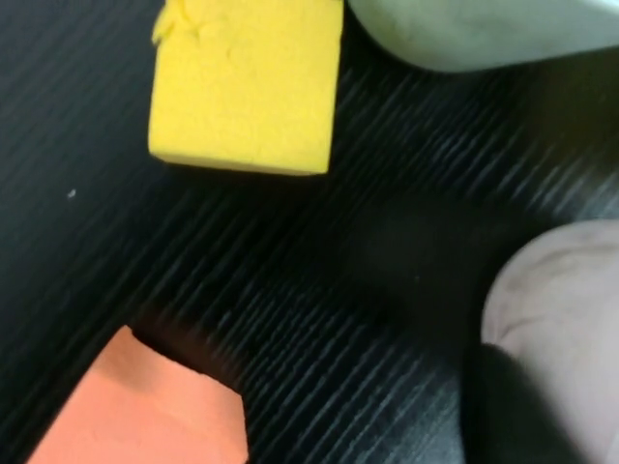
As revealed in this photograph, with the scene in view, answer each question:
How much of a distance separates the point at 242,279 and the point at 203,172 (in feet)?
0.102

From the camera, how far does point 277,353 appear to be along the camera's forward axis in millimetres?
164

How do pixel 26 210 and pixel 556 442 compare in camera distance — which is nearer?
pixel 556 442

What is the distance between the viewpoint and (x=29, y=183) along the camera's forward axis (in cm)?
15.4

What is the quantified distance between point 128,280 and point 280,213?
0.146ft

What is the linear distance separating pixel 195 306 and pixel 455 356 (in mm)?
75

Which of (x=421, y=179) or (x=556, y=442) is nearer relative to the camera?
(x=556, y=442)

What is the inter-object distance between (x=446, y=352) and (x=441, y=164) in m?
0.054

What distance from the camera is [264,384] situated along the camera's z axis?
16.3 centimetres

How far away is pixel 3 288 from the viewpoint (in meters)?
0.154

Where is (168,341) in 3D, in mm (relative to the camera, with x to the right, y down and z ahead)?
(-39, 28, 159)

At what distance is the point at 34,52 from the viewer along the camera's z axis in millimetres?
155

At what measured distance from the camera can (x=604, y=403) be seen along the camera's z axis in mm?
97

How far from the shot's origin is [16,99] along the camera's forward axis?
15.4cm

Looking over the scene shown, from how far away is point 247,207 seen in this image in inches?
6.37

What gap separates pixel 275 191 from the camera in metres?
0.163

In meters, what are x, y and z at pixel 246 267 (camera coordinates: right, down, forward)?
(-0.018, 0.008, 0.162)

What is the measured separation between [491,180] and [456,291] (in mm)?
34

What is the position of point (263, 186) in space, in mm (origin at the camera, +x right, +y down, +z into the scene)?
(-13, -15, 163)
